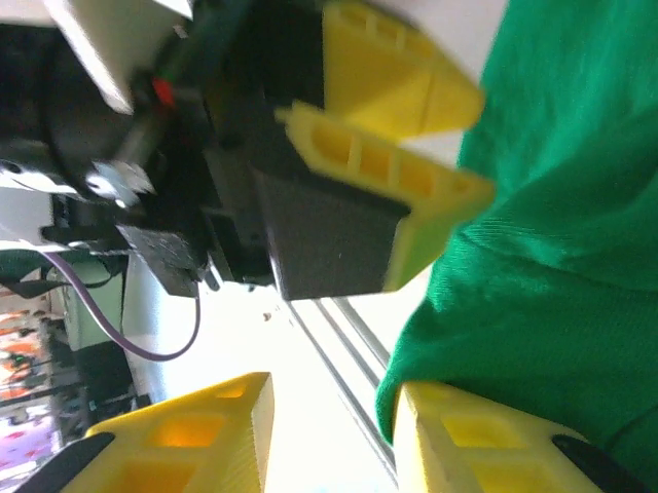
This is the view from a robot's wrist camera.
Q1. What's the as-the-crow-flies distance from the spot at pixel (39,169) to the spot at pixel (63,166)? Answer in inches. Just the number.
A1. 0.4

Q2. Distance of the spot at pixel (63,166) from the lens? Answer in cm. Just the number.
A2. 12.3

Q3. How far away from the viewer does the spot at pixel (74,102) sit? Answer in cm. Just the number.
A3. 11.3

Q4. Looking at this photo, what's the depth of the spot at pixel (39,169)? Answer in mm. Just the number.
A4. 127

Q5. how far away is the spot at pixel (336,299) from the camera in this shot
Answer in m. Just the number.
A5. 0.293

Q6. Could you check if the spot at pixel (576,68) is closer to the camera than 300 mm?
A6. Yes.

